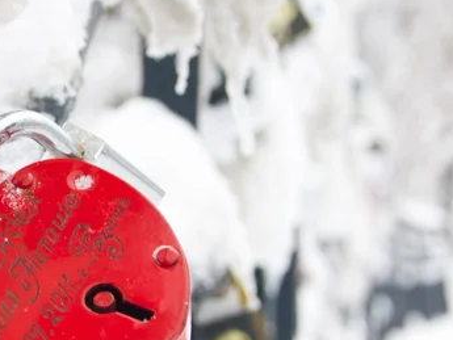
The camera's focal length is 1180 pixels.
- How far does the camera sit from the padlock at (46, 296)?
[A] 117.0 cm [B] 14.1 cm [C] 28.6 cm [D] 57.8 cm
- C
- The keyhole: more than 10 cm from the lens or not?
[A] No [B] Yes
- B
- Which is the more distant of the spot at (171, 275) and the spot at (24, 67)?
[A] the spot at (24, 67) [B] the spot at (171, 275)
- A
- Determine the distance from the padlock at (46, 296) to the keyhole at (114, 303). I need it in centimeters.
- 1.7 cm
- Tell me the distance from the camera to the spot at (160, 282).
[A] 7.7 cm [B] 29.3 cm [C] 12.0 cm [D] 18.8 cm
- B
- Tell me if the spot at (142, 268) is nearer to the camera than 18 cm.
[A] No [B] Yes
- A
